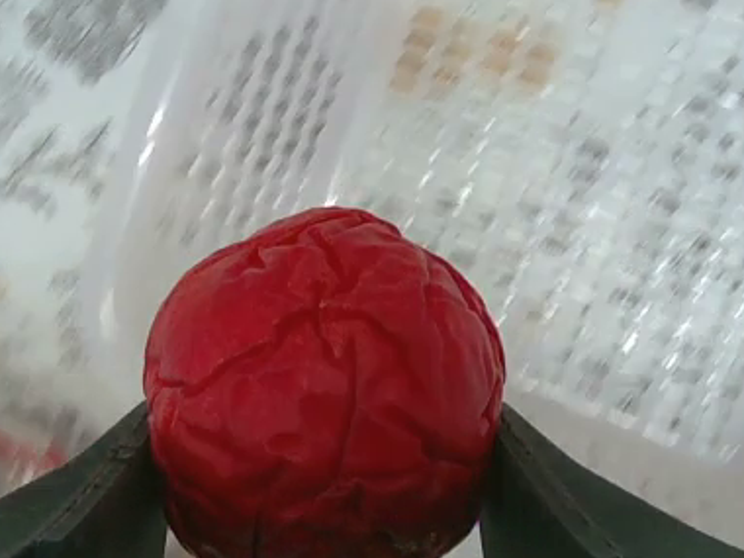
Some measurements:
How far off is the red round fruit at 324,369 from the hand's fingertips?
About 4.1 cm
